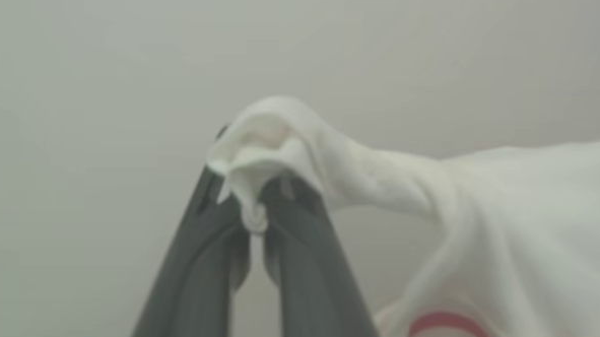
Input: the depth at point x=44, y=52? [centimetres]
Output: 33.9 centimetres
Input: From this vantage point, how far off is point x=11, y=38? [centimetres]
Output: 33.2 centimetres
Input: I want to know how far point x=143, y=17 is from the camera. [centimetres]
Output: 34.3 centimetres
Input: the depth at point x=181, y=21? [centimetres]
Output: 34.9 centimetres
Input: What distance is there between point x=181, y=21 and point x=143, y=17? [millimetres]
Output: 27 millimetres
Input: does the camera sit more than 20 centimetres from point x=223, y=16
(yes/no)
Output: yes
